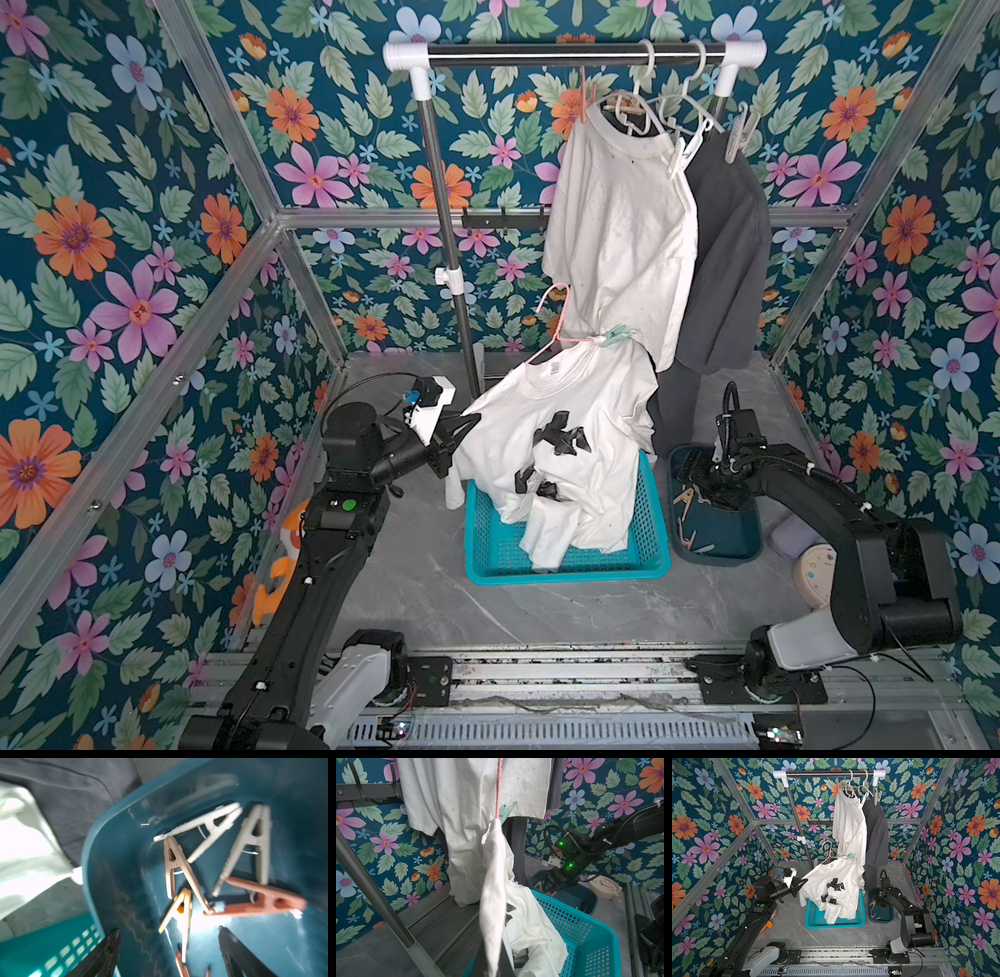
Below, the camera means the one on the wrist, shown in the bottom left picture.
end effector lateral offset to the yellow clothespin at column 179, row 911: Right: 1.2 cm
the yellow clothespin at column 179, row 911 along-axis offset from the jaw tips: 3.2 cm
